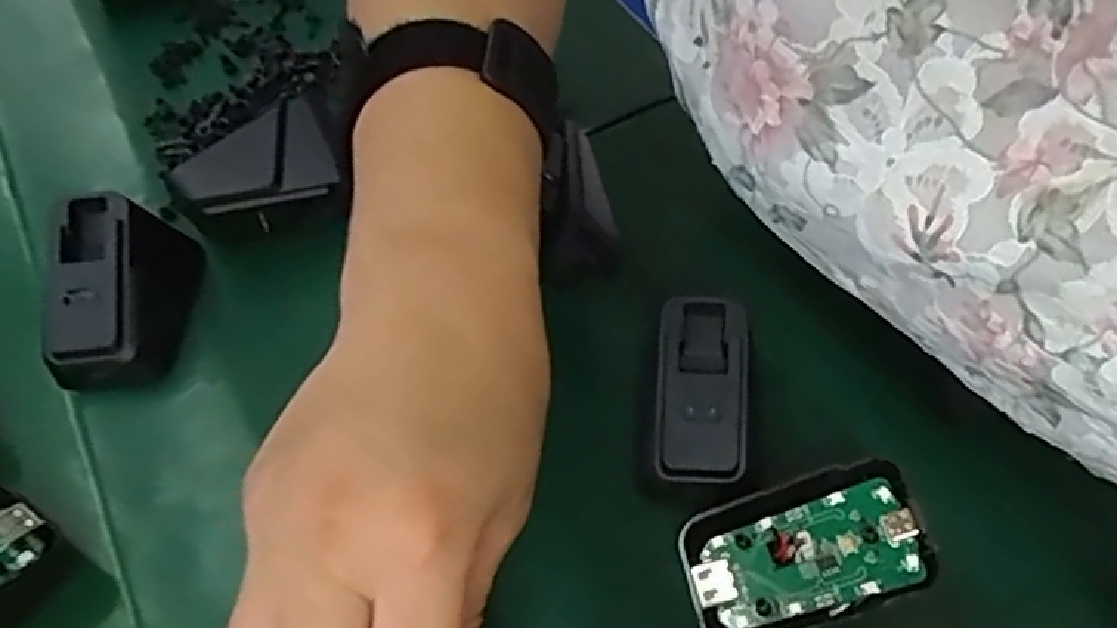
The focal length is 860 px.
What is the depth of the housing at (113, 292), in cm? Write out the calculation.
Opposite edges: (117, 193), (117, 389)
Actual size ≈ 7.1 cm
Apparent size = 389 − 193 = 196 px
Distance = focal length × actual size ÷ apparent size = 860 × 7.1 ÷ 196 = 31.2 cm
